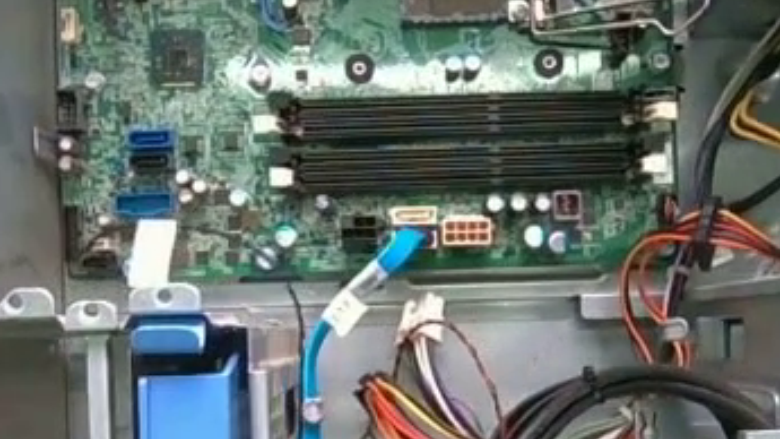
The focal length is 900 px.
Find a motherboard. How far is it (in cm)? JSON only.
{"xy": [367, 5], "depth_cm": 35.4}
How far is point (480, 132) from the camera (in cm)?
34.7
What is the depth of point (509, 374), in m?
0.364
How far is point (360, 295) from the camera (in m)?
0.306
